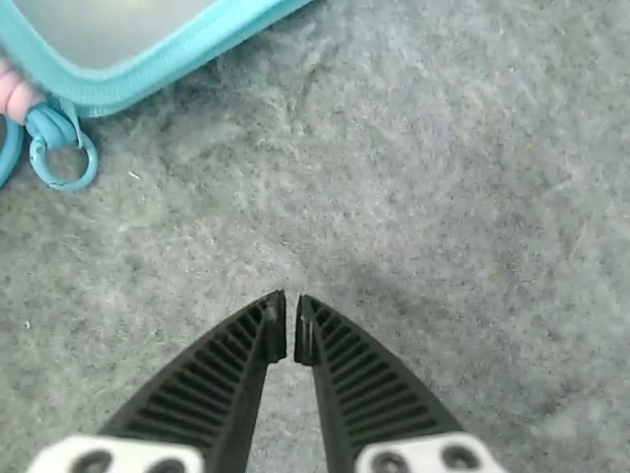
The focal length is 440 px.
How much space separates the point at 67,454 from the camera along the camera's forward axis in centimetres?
7.0

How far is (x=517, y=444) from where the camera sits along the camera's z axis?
0.596ft

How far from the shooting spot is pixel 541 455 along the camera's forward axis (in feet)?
0.60

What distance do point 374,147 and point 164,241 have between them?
0.09 meters

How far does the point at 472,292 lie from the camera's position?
185mm

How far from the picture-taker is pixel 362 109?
18.3cm

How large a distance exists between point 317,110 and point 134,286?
0.321 ft

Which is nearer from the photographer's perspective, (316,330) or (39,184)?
(316,330)

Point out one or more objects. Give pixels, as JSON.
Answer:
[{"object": "teal ring", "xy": [62, 159]}]

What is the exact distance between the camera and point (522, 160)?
19.3 centimetres

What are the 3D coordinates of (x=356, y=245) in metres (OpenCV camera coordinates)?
(0.013, 0.004, 0.178)

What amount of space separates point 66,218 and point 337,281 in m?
0.10

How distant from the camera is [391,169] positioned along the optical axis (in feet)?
0.60

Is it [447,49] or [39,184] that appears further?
[447,49]

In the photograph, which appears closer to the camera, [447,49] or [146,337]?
[146,337]

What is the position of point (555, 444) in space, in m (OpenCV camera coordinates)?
(0.096, 0.086, 0.184)

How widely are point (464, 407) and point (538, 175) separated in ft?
0.34

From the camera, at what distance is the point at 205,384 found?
9.3cm
